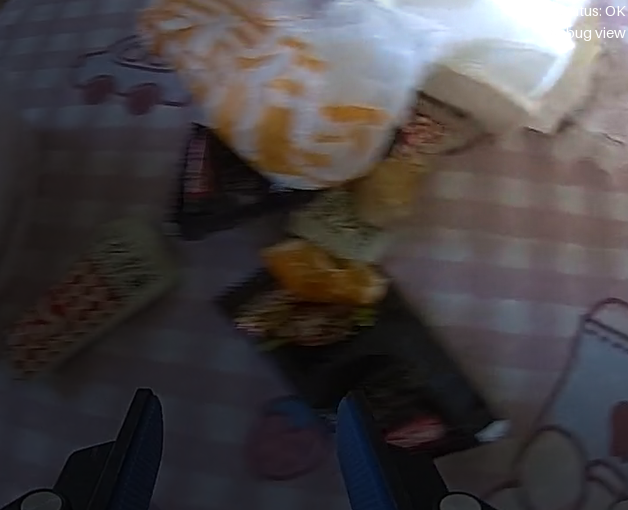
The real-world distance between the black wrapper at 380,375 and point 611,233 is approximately 11 centimetres.
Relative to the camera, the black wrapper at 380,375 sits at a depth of 17 centimetres.
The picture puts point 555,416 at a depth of 17 centimetres.
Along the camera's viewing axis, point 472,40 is 17 centimetres out.
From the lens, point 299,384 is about 17 centimetres away.
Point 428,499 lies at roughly 8 centimetres from the camera.
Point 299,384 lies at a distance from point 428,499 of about 9 centimetres.
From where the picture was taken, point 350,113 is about 14 centimetres away.
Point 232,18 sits 17 centimetres from the camera.
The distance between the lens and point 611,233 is 19 centimetres.
